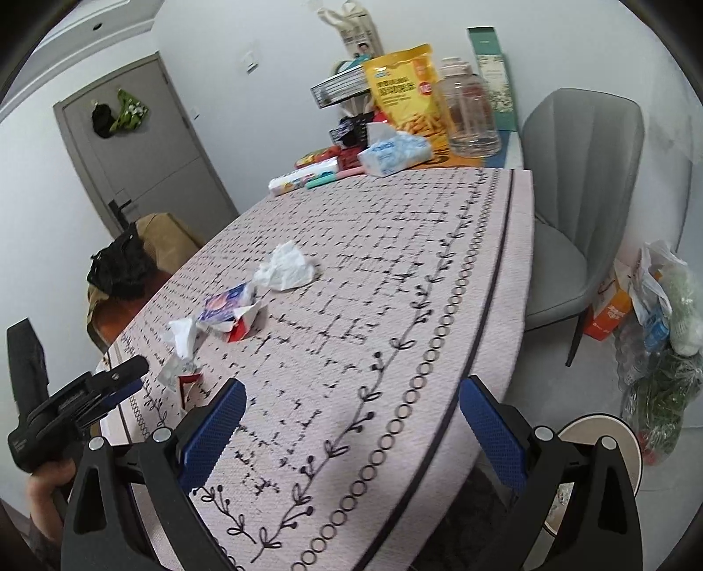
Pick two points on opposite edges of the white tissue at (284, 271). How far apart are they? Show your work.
True size ≈ 5.7 cm
Edges: (267, 287), (303, 255)
Size in pixels = √((303 - 267)² + (287 - 255)²) = 48 px
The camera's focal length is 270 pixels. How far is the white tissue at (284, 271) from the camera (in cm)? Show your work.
Distance = focal length × true size / size in pixels = 270 × 5.7 / 48 = 32.1 cm
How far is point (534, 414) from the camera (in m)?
0.70
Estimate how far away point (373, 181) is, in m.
0.52
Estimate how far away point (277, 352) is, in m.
0.25
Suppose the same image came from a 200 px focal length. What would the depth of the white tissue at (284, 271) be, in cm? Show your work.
Distance = focal length × true size / size in pixels = 200 × 5.7 / 48 = 23.8 cm
